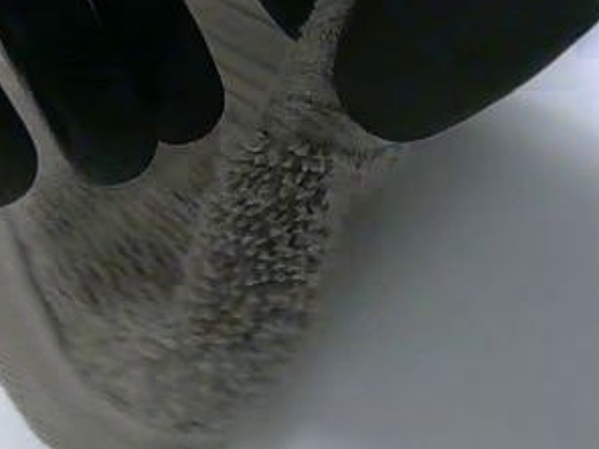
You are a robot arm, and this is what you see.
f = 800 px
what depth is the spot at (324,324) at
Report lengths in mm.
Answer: It's roughly 170 millimetres from the lens.
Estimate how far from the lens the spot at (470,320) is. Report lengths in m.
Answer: Estimated at 0.164 metres.
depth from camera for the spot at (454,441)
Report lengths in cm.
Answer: Depth: 15.7 centimetres.
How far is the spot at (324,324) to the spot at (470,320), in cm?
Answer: Around 2.9 centimetres.
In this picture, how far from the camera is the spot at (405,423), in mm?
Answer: Close to 160 millimetres.
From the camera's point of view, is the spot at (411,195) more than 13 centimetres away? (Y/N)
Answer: Y
